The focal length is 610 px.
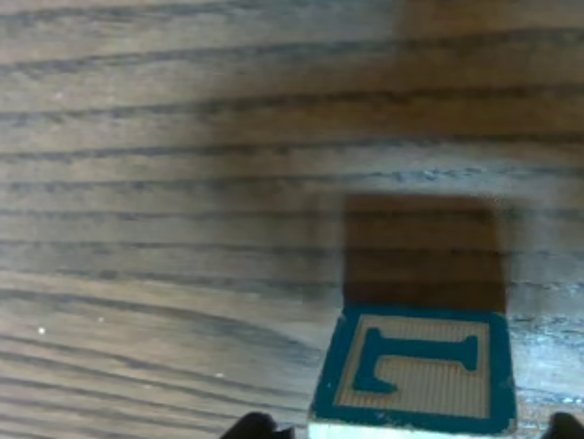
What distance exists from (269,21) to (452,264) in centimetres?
4.9

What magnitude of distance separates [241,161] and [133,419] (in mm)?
69

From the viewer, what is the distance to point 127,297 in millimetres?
124

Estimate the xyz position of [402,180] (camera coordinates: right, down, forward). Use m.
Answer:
(0.018, -0.006, 0.098)

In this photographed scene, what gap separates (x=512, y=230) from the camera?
0.317 ft

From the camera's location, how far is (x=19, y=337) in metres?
0.14

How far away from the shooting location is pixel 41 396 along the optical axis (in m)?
0.14

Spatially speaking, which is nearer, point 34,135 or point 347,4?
point 347,4

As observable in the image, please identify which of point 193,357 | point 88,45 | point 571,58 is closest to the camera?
point 571,58

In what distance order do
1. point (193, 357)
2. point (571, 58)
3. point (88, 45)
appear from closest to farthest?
point (571, 58)
point (88, 45)
point (193, 357)

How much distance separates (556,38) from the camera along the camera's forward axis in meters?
0.08

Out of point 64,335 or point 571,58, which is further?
point 64,335

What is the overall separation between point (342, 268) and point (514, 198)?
33 mm

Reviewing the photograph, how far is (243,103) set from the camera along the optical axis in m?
0.10

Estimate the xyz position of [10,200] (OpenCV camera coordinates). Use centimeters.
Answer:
(-5.1, -0.3, 12.2)

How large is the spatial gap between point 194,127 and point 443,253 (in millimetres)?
47

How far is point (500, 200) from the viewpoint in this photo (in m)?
0.10

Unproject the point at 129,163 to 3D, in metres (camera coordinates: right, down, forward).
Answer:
(-0.027, -0.010, 0.111)

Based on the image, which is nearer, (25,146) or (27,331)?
(25,146)

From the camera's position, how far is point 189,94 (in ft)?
0.34

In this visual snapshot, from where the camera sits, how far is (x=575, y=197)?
0.299ft

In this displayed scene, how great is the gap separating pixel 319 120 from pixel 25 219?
61 mm

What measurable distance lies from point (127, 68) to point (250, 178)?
26 millimetres
